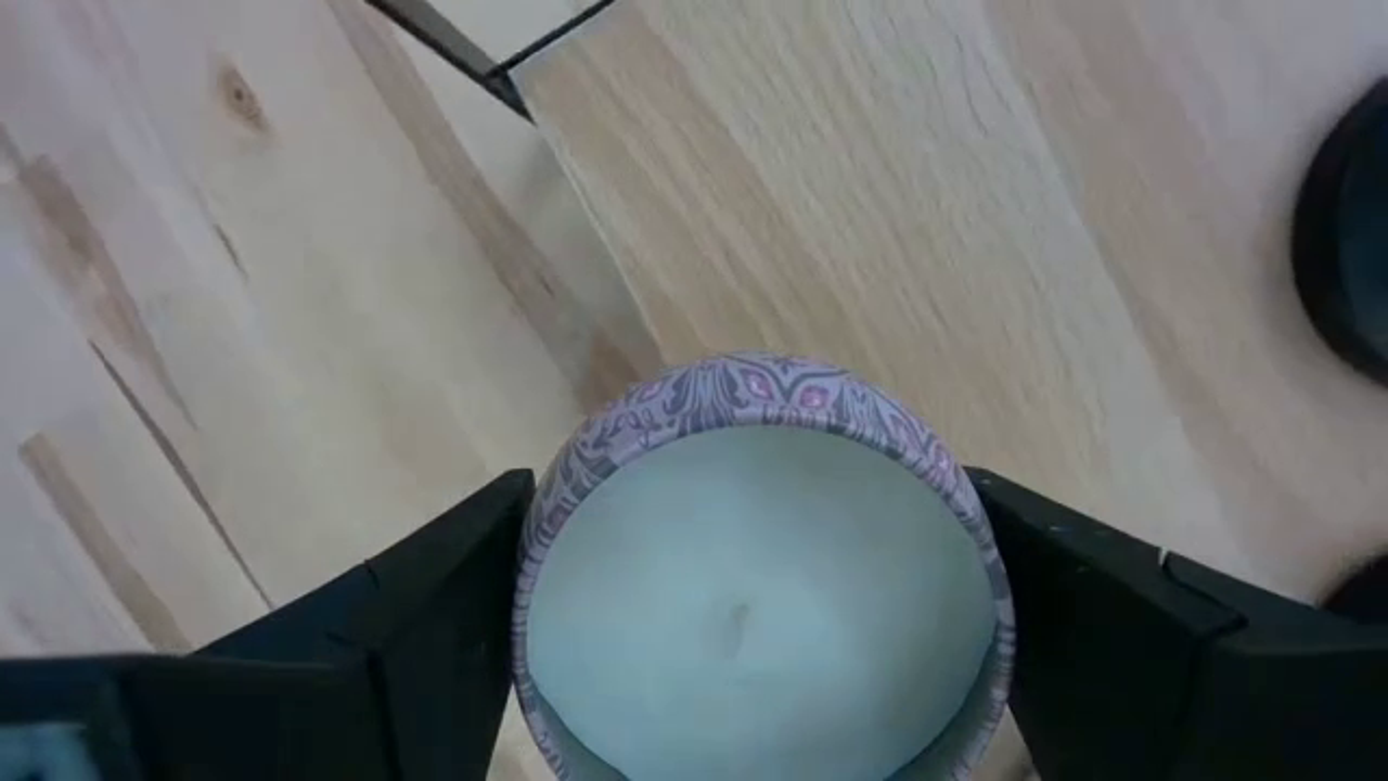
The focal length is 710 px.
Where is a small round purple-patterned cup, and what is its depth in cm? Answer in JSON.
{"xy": [764, 630], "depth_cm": 9.1}
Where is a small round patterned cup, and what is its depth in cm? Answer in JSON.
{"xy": [744, 389], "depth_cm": 8.0}
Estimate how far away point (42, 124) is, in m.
0.20
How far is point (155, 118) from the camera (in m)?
0.20
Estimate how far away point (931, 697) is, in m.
0.09
